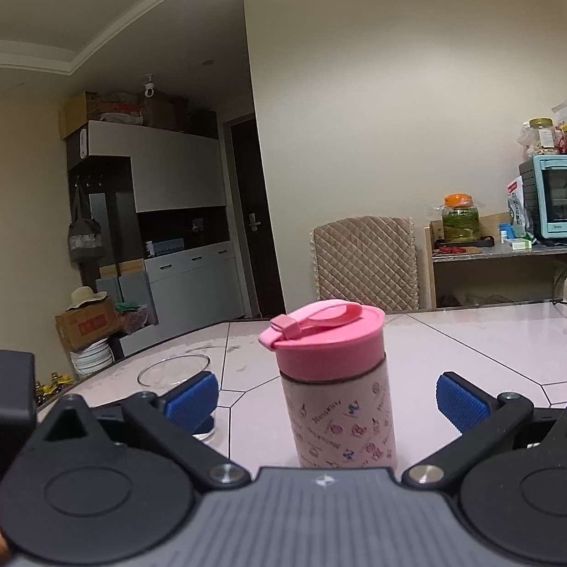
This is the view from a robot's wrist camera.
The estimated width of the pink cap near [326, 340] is 8 cm.
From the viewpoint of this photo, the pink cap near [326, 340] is 21 cm away.
